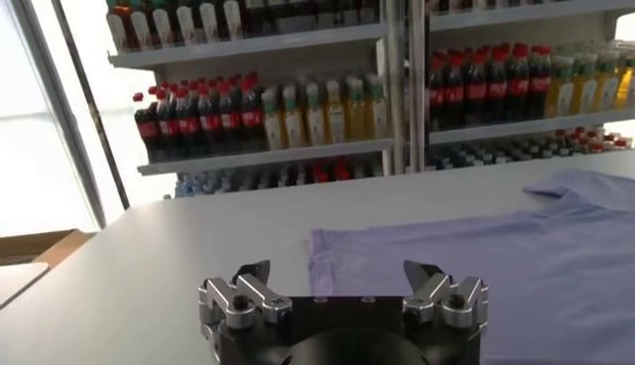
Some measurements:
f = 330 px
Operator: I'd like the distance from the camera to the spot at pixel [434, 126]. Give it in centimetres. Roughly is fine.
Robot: The spot at pixel [434, 126] sits about 112 centimetres away.
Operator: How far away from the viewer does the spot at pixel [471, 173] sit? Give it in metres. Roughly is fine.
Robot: It's roughly 0.58 metres from the lens.
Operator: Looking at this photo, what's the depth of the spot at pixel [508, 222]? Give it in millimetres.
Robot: I'd estimate 415 millimetres.
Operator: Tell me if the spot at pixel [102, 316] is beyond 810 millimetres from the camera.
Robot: no
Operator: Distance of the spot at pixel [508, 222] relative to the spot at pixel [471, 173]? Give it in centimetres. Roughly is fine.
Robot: The distance is about 18 centimetres.
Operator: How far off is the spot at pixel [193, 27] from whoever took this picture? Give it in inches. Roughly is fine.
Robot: It's roughly 40 inches from the lens.
